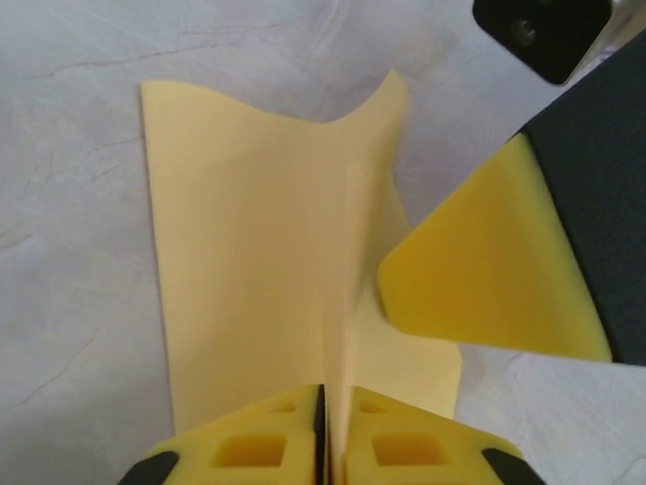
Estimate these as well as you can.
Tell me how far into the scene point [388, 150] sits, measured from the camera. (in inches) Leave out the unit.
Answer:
6.9
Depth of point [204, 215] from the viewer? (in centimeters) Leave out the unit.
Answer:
11.5
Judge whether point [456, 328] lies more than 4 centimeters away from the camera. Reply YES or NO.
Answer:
YES
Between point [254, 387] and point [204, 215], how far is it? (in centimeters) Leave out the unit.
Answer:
4.7
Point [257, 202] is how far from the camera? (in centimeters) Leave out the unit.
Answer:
12.6
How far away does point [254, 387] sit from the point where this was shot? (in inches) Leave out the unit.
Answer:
3.9
